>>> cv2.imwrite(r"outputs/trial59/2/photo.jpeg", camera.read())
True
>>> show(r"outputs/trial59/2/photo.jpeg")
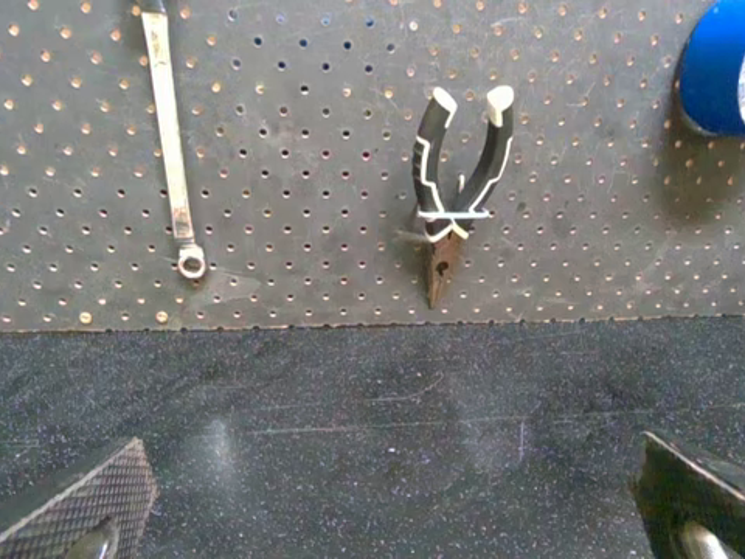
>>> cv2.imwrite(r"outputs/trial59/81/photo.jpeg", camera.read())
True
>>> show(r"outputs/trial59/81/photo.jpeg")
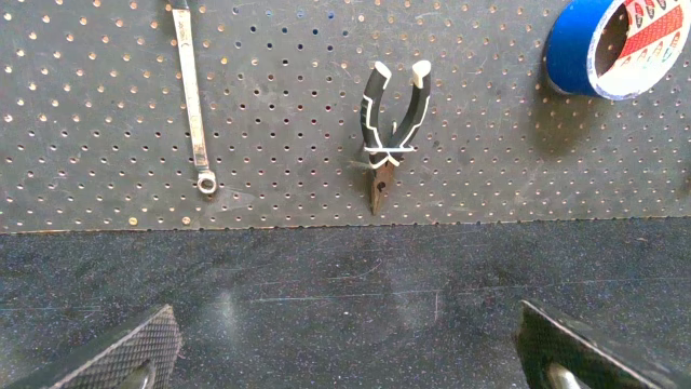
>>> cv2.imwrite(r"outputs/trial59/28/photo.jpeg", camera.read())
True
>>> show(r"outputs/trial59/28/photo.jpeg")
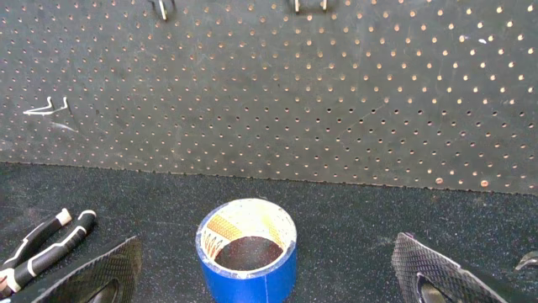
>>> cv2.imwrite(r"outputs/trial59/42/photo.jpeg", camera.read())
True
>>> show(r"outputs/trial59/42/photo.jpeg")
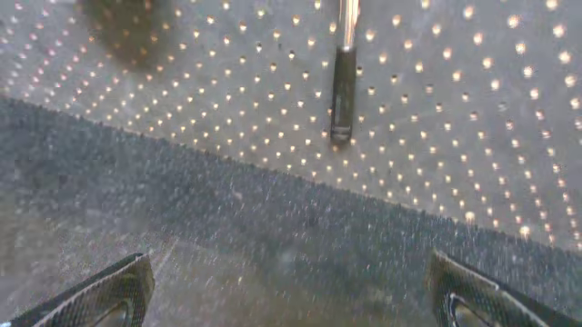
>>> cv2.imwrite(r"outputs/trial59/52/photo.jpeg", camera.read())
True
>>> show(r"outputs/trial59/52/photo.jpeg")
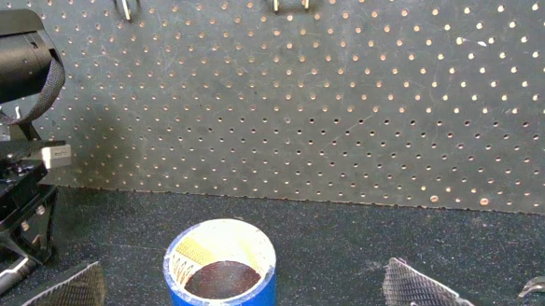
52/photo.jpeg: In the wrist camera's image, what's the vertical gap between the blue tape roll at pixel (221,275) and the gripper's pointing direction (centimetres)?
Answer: down: 15.1 cm
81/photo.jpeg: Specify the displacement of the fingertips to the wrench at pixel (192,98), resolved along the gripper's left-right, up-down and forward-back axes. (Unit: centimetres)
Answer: left: 14.1 cm, then up: 1.4 cm, then forward: 22.9 cm
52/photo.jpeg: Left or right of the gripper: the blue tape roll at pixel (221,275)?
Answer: left
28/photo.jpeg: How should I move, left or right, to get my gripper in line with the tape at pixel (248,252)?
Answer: left
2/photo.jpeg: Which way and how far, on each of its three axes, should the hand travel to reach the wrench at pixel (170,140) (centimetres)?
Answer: left: 14.2 cm, then up: 1.5 cm, then forward: 22.9 cm
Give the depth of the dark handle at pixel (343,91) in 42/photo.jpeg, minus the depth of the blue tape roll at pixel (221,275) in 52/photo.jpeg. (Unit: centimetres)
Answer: -7.2 cm
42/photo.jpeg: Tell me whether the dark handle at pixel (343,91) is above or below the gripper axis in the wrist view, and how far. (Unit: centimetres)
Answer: up: 1.9 cm
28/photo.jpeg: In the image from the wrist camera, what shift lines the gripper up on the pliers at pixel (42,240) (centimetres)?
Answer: left: 25.8 cm, then down: 15.9 cm
